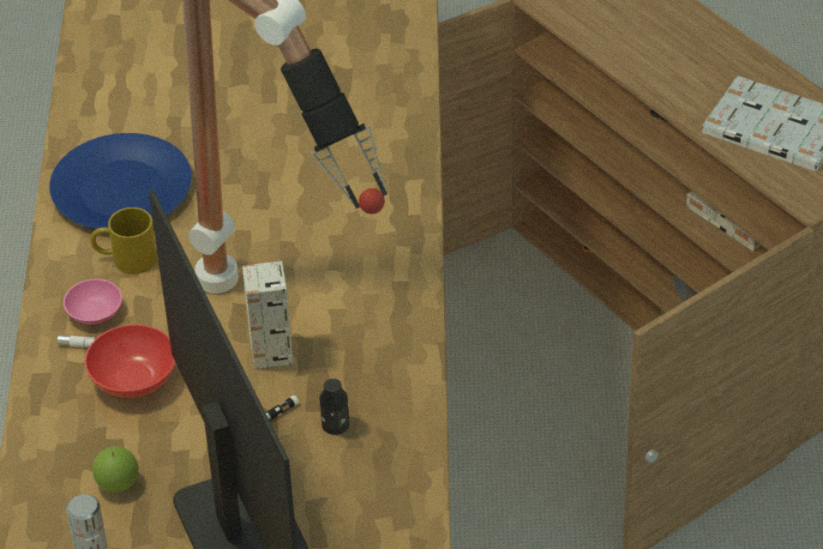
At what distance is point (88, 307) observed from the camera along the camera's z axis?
4.404 meters

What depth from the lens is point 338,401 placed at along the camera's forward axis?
4132 millimetres

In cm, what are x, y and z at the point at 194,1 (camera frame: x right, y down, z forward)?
(-34.6, -43.4, 395.3)

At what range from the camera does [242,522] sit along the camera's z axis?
4040 mm

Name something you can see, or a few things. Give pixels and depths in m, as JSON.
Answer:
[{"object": "mug", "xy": [129, 240], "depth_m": 4.405}, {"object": "bowl", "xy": [93, 301], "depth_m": 4.414}]

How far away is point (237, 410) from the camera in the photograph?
372.5 centimetres

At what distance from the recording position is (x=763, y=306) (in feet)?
15.510

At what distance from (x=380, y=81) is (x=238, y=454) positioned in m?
1.202

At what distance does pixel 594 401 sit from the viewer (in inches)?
207.92

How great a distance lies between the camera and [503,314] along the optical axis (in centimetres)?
547.1

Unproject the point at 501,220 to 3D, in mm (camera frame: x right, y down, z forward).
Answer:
(205, -121, 5626)

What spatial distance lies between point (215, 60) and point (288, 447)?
1021 mm

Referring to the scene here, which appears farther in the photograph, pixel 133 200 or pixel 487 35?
pixel 487 35

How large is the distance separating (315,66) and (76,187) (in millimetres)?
829

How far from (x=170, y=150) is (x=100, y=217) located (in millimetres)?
204

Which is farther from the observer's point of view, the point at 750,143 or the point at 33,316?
the point at 750,143

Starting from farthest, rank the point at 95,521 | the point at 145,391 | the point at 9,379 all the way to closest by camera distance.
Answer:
1. the point at 9,379
2. the point at 145,391
3. the point at 95,521

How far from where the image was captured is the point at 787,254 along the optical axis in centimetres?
467.2
